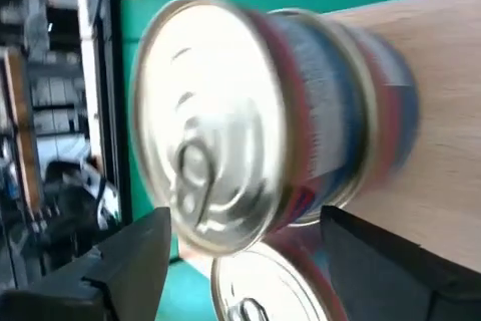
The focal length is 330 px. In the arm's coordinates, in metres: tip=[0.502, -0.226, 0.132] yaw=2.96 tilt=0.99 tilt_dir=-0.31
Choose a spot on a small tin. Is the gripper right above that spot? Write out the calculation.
Small tin: at (275, 299)
Going straight down, the gripper lands at: (248, 219)
Gap right in the picture: about -0.018 m (measured parallel to the ground, though from here the point appears right of the landing spot)
Gap up in the picture: about -0.056 m
Picture right, in the arm's axes = (cos(yaw), sin(yaw)) = (cos(2.96), sin(2.96)) = (-0.984, 0.181)
Picture up, in the arm's axes = (-sin(yaw), cos(yaw)) = (-0.181, -0.984)
Move = gap right * picture right + gap up * picture up = -0.018 * (-0.984, 0.181) + (-0.056) * (-0.181, -0.984) = (0.028, 0.052) m
New position = tip + move = (0.502, -0.226) + (0.028, 0.052) = (0.530, -0.174) m
Length of the move = sqrt(0.028^2 + 0.052^2) = 0.059 m
Lined up (within 0.02 m)? 0.059 >= 0.02, so no
